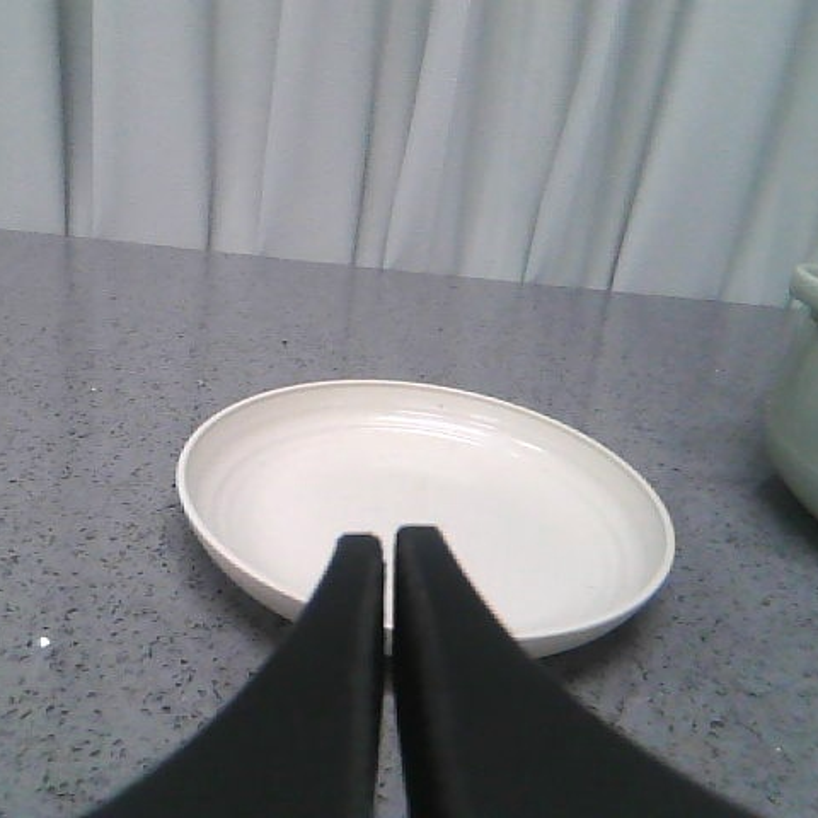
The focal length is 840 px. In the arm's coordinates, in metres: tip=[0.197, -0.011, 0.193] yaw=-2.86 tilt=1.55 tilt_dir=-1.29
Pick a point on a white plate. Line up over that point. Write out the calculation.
White plate: pixel (539, 510)
Going straight down, the gripper lands: below the picture
Offset right in the picture ~ 0.086 m
Offset up in the picture ~ 0.220 m
Picture right, in the arm's axes = (cos(yaw), sin(yaw)) = (cos(-2.86), sin(-2.86)) = (-0.961, -0.278)
Picture up, in the arm's axes = (-sin(yaw), cos(yaw)) = (0.278, -0.961)
Move = offset right * picture right + offset up * picture up = 0.086 * (-0.961, -0.278) + 0.220 * (0.278, -0.961) = (-0.021, -0.235) m
New position = tip + move = (0.197, -0.011) + (-0.021, -0.235) = (0.176, -0.246) m
Distance to move = sqrt((-0.021)**2 + (-0.235)**2) = 0.236 m
Lined up before the move (within 0.02 m)? 0.236 >= 0.02, so no
